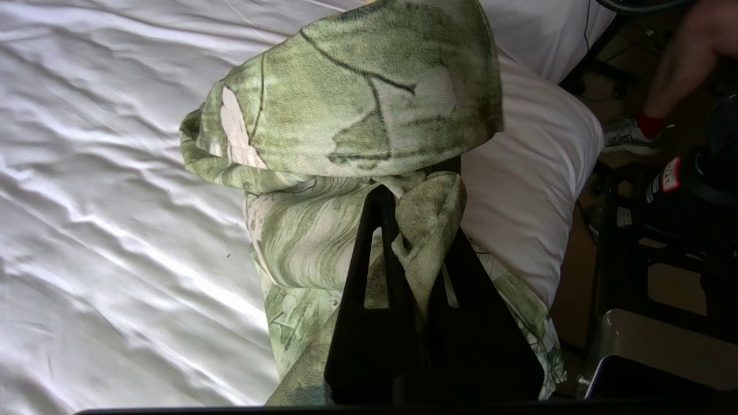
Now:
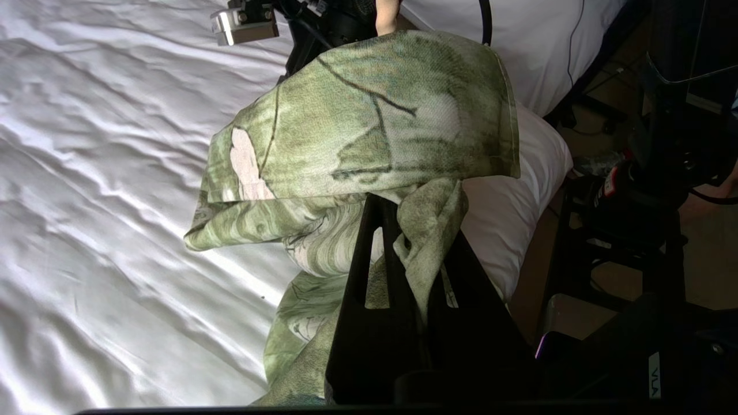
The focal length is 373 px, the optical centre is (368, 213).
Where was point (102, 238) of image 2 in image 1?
[76, 278]
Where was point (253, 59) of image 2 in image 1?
[242, 40]
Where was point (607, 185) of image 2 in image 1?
[667, 179]
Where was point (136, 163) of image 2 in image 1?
[110, 179]
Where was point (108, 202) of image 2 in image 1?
[79, 231]
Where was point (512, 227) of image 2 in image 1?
[551, 227]
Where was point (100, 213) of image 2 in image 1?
[71, 246]
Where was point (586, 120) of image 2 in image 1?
[595, 86]
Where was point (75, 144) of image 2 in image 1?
[32, 158]
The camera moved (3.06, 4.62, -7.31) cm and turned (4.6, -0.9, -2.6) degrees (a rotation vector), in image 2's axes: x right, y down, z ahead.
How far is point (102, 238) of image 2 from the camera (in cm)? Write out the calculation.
Same point in image 1: (76, 278)
Lens distortion: small
With the camera's turn undone = (76, 278) rotated by (-4.6, 0.9, 2.6) degrees = (77, 295)
Shift in y = 295 - 238 = 57 px
Pixels from centre = 295 - 213 = 82 px
Depth = (focal length * move down - pixels from centre * move ahead) / shift = (373 * 4.62 - 82 * (-7.31)) / 57 = (1723.26 - (-599.42)) / 57 = 2322.68 / 57 = 40.7 cm
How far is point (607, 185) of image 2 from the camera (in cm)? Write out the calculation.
Same point in image 1: (667, 179)
Lens distortion: small
With the camera's turn undone = (667, 179) rotated by (-4.6, 0.9, 2.6) degrees = (677, 223)
Shift in x = 677 - 607 = 70 px
Pixels from centre = 677 - 368 = 309 px
Depth = (focal length * move right - pixels from centre * move ahead) / shift = (373 * 3.06 - 309 * (-7.31)) / 70 = (1141.38 - (-2258.79)) / 70 = 3400.17 / 70 = 48.6 cm
